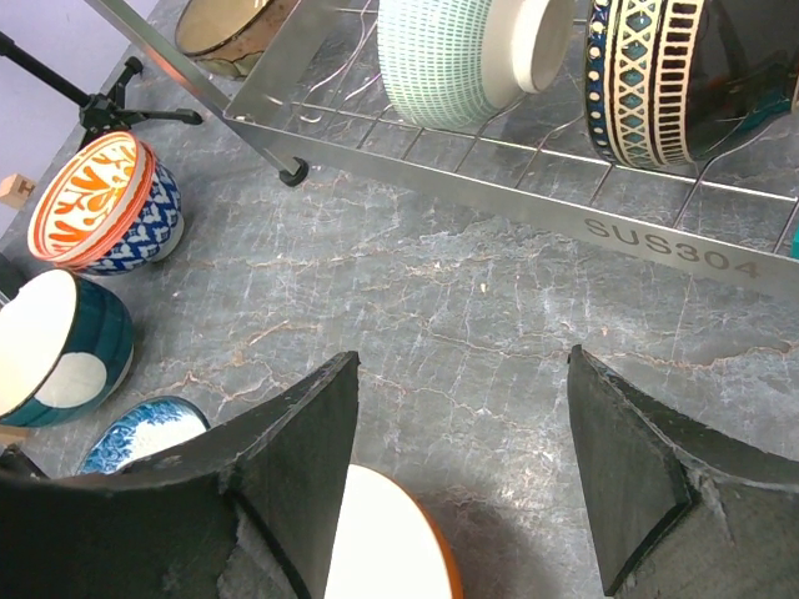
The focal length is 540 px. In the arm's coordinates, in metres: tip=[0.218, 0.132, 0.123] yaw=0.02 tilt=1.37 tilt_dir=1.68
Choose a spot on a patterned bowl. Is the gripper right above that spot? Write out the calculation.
Patterned bowl: at (53, 358)
Going straight down, the gripper lands at: (574, 442)
Offset right in the image ≈ -0.337 m
Offset up in the image ≈ 0.075 m
Image right, in the arm's axes = (cos(yaw), sin(yaw)) = (cos(0.02), sin(0.02)) = (1.000, 0.020)
Image up, in the arm's axes = (-sin(yaw), cos(yaw)) = (-0.020, 1.000)
Move = offset right × image right + offset up × image up = -0.337 × (1.000, 0.020) + 0.075 × (-0.020, 1.000) = (-0.339, 0.068) m
Target = tip + move = (0.218, 0.132) + (-0.339, 0.068) = (-0.121, 0.200) m
Distance to move = √((-0.339)² + 0.068²) = 0.346 m
Lined up (within 0.02 m)? 0.346 ≥ 0.02, so no
